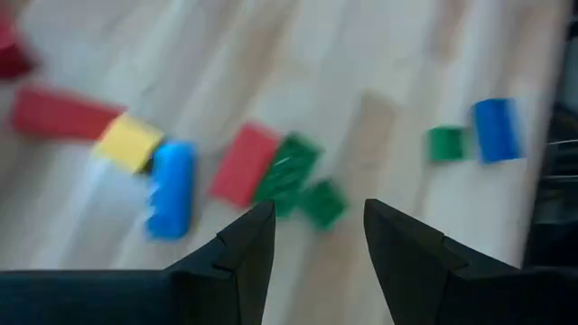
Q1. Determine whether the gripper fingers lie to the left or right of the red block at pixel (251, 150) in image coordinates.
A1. Right

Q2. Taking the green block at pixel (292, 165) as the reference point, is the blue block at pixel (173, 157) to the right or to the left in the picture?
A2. Left

